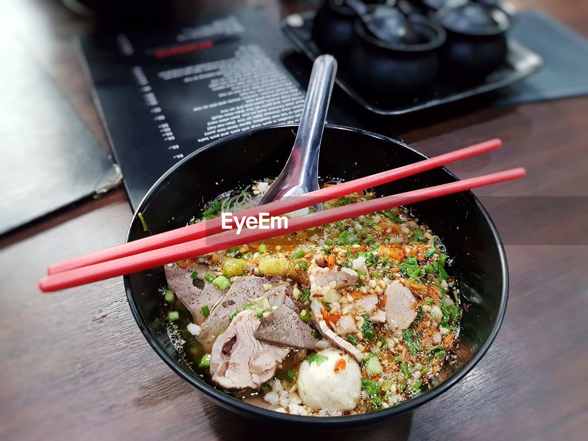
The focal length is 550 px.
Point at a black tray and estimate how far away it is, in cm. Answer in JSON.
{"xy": [430, 97], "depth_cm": 39.5}
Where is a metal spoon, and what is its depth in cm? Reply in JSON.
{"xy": [306, 137], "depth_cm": 30.6}
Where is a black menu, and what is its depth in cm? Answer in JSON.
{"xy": [190, 88], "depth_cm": 40.5}
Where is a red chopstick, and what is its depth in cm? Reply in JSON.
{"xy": [261, 235], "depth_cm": 26.8}
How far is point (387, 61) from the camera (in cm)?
36.5
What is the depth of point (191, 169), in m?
0.291
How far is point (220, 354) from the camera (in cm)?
25.0
